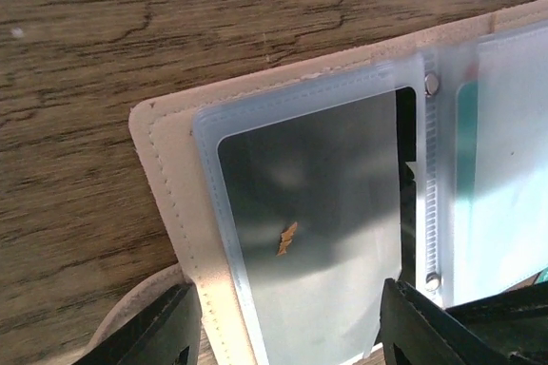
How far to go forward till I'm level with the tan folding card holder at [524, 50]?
approx. 3.9 centimetres

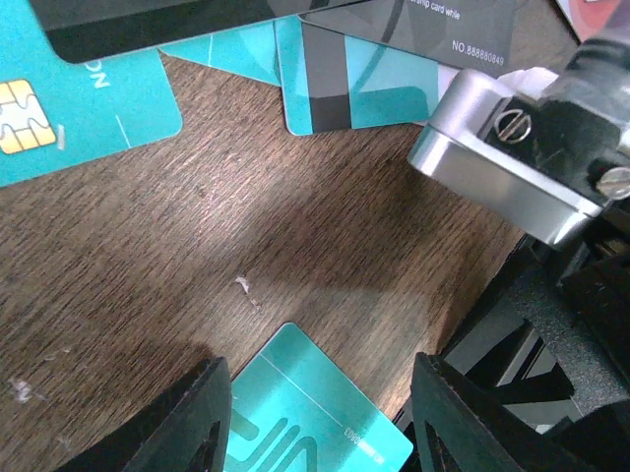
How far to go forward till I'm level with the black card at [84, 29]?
approx. 0.5 centimetres

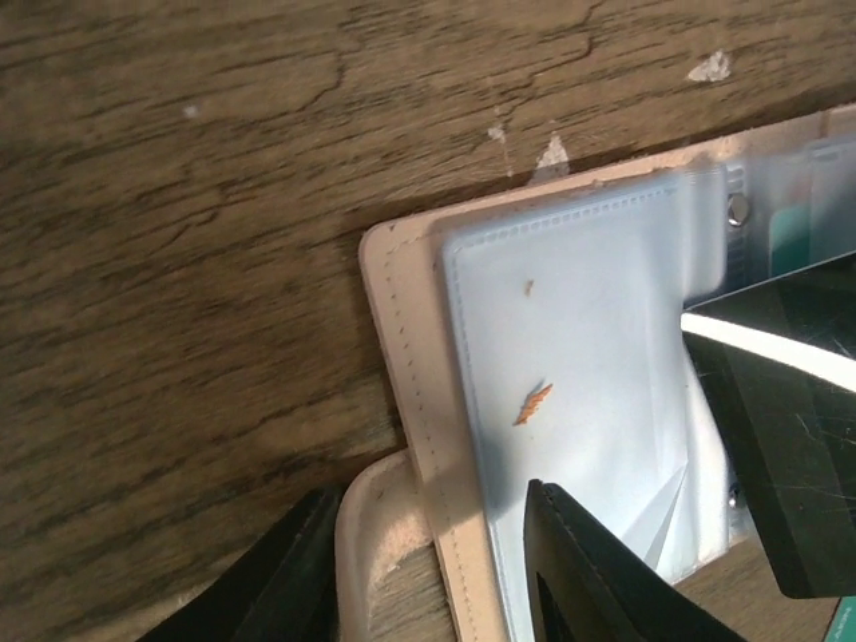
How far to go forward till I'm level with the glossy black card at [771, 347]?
approx. 1.5 centimetres

